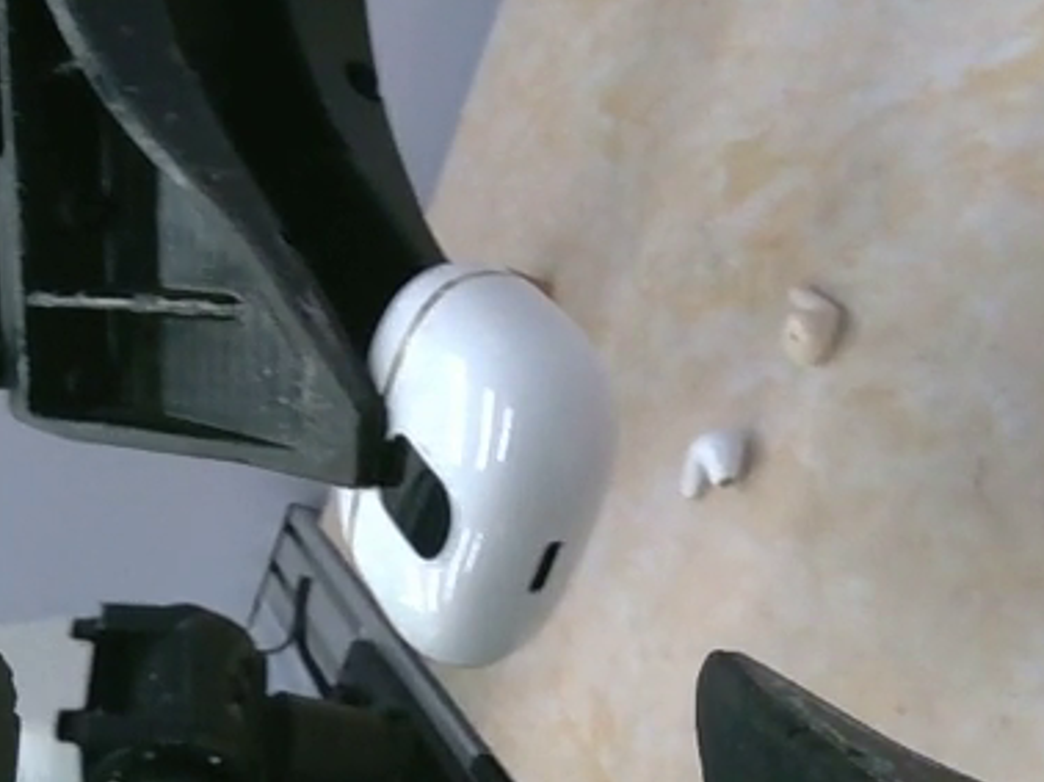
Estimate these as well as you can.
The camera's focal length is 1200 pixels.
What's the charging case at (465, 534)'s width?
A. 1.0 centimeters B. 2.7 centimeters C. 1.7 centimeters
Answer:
B
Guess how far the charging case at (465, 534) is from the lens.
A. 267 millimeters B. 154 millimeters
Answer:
B
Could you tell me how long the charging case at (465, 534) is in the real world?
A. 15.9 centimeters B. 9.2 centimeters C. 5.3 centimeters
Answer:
C
